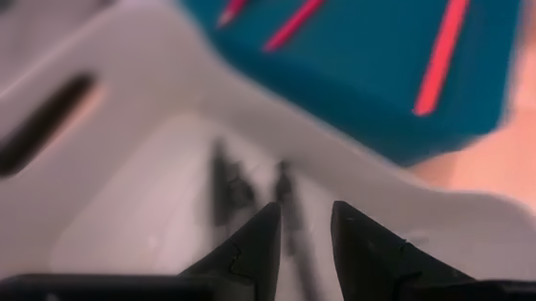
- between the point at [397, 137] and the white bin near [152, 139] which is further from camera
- Of the point at [397, 137] and the white bin near [152, 139], the one with the larger depth is the white bin near [152, 139].
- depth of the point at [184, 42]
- Looking through the camera, the point at [184, 42] is about 151 millimeters away.
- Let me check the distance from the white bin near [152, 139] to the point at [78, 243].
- Measured in 3D, the distance from the white bin near [152, 139] to the point at [78, 243] is 69 millimeters.
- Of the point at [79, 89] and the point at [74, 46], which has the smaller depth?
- Depth-wise, of the point at [79, 89] and the point at [74, 46], the nearer is the point at [74, 46].
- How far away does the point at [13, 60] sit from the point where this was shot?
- The point at [13, 60] is at a depth of 217 millimeters.
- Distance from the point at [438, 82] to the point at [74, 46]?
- The distance of the point at [74, 46] from the point at [438, 82] is about 217 millimeters.
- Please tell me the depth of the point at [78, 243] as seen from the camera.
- Along the camera's viewing axis, the point at [78, 243] is 165 millimeters out.
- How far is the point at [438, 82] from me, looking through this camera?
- The point at [438, 82] is at a depth of 215 millimeters.
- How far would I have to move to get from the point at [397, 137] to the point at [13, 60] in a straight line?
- The distance of the point at [397, 137] from the point at [13, 60] is about 252 millimeters.
